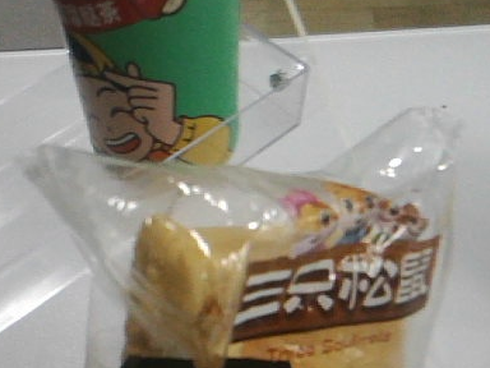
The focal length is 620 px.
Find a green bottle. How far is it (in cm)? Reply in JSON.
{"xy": [152, 46], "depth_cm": 20.3}
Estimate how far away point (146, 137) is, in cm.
23.8
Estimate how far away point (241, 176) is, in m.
0.174
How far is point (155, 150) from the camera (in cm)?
24.2
